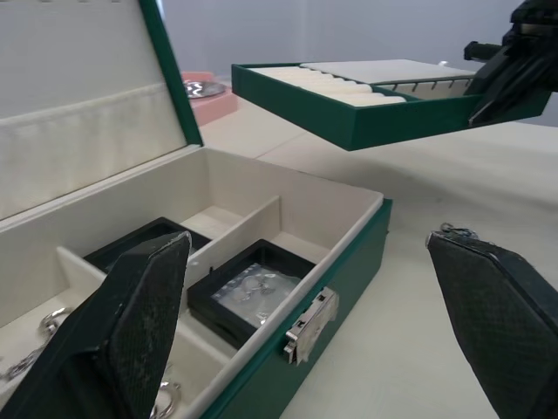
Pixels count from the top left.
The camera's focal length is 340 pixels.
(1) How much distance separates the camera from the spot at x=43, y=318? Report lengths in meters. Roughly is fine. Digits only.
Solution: 0.20
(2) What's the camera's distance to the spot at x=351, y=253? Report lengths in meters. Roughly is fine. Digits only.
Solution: 0.18
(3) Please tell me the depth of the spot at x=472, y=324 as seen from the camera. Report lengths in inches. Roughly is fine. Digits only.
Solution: 3
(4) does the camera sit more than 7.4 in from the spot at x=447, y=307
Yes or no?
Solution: no
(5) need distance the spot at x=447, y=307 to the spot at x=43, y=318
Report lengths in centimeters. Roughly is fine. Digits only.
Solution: 22
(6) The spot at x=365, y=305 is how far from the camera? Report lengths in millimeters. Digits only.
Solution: 221
